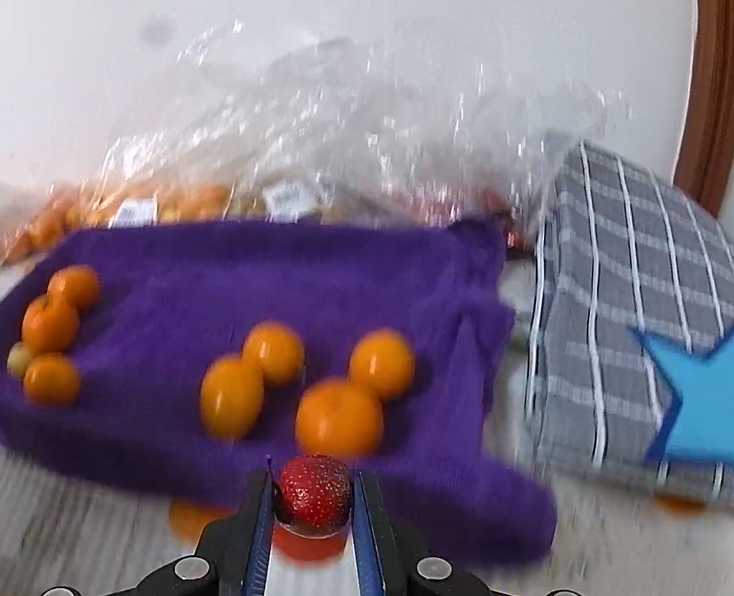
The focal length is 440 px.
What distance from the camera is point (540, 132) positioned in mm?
297

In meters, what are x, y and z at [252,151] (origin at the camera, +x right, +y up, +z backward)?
(-0.106, 0.146, -0.405)

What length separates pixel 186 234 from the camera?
33.3 centimetres

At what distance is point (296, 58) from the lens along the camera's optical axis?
1.318 ft

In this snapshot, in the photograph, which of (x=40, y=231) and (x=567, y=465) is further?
(x=40, y=231)

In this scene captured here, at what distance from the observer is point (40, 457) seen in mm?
173

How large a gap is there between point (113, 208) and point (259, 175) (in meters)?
0.160

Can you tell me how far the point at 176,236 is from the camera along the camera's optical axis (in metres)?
0.334

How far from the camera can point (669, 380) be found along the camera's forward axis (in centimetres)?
22.3

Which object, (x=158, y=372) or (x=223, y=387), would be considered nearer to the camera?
(x=223, y=387)

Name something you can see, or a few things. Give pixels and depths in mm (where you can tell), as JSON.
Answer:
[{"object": "small red berry", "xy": [311, 489], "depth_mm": 102}, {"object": "blue star", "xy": [730, 410]}]

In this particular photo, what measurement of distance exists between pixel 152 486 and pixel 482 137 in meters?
0.314

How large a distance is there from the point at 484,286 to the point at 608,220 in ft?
0.506

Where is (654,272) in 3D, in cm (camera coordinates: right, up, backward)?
(22.2, 2.9, -28.9)

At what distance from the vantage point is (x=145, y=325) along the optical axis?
275 millimetres

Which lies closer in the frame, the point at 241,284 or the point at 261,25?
the point at 241,284

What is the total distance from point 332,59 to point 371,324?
11.30 inches

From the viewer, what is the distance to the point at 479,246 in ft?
1.055
